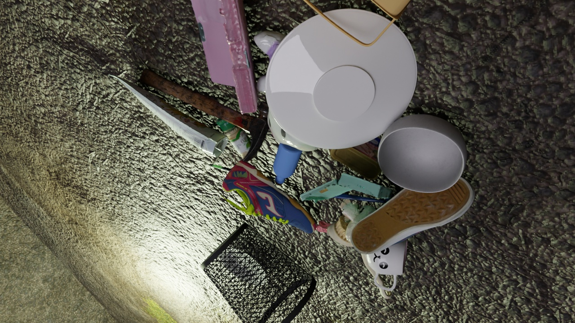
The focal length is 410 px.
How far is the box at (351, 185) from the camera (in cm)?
72.4
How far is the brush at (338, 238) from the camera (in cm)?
92.9
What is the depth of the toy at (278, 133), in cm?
70.3
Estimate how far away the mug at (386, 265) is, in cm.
84.5
